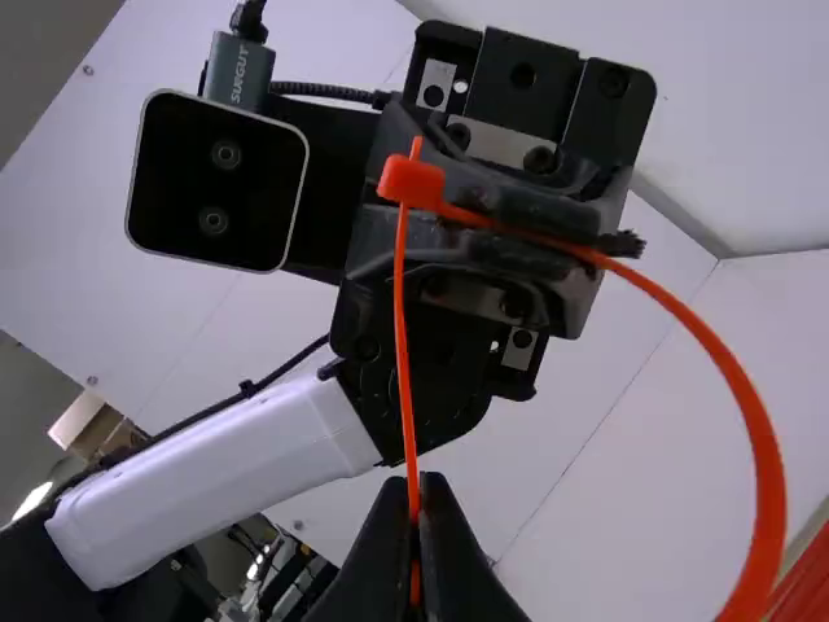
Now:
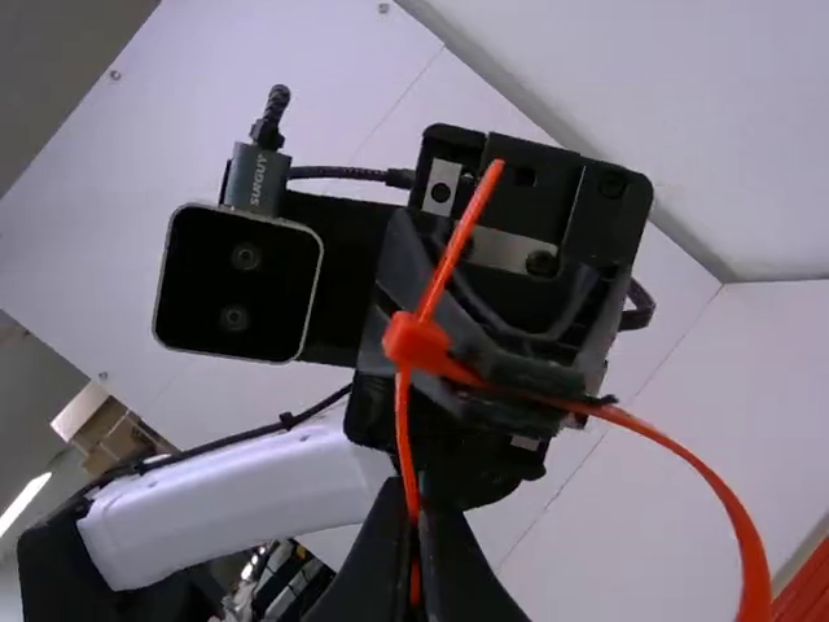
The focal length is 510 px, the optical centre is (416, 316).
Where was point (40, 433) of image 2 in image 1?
[38, 443]
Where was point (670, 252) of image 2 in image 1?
[664, 229]
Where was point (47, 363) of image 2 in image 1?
[41, 372]
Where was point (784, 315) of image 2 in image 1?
[783, 288]
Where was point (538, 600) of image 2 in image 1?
[545, 588]
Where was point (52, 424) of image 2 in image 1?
[49, 433]
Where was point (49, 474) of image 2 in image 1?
[50, 484]
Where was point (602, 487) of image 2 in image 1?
[606, 471]
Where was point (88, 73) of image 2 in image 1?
[65, 74]
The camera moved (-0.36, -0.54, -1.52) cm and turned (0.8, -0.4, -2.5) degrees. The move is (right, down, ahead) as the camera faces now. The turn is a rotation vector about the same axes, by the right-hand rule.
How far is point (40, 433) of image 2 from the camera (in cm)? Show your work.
Match in image 1: (38, 443)
Lens distortion: small
Without the rotation = (38, 443) rotated by (-0.8, 0.4, 2.5) degrees = (37, 433)
Disparity in x = 37 - 40 = -3 px, too small to triangulate
Estimated depth ≈ 269.1 cm
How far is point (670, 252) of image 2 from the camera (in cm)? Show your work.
Match in image 1: (664, 229)
Lens distortion: small
Without the rotation = (664, 229) rotated by (-0.8, 0.4, 2.5) degrees = (671, 247)
Disparity in y = 247 - 252 = -5 px, too small to triangulate
Estimated depth ≈ 82.5 cm
